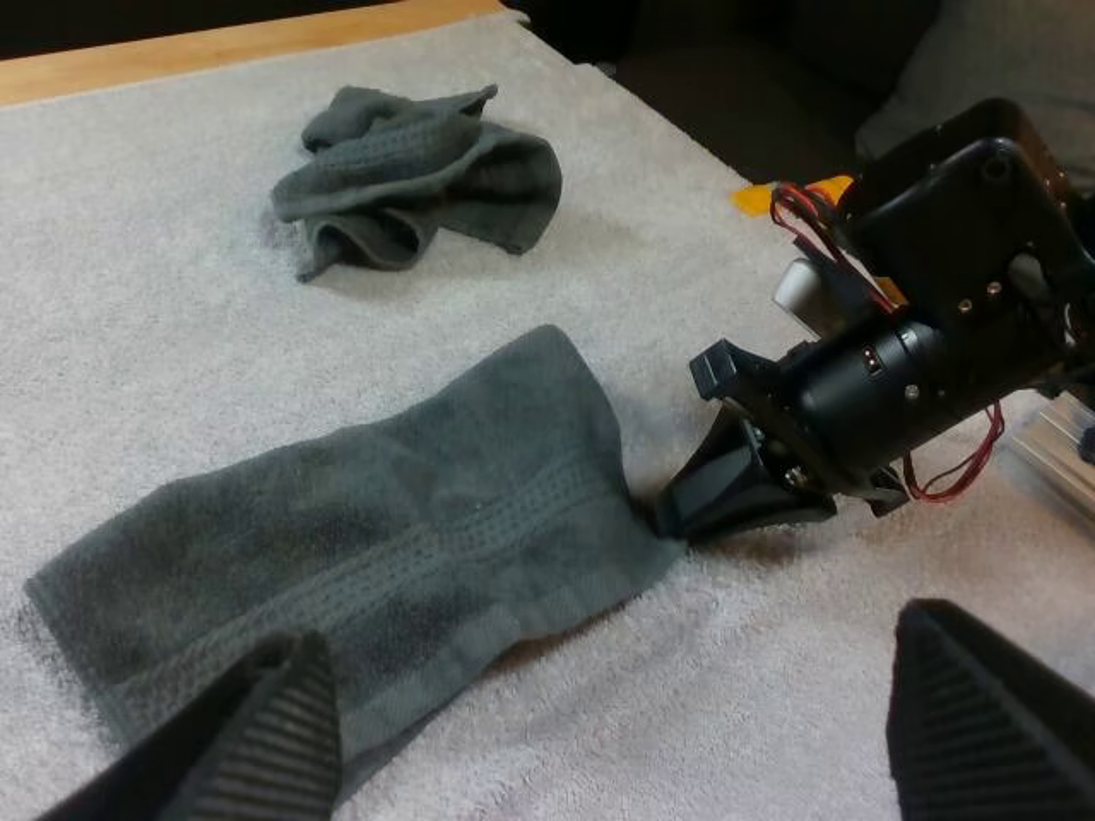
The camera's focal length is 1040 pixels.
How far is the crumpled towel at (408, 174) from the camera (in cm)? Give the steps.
Physical size: about 17.2 cm
Edge pixels: (272, 190), (556, 157)
Size in pixels = sqrt((556 - 272)^2 + (190 - 157)^2) = 286 px
Depth = focal length * physical size / size in pixels = 1040 * 17.2 / 286 = 62.5 cm
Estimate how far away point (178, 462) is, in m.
0.47
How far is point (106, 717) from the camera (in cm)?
38.5
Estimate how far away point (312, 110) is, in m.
0.69
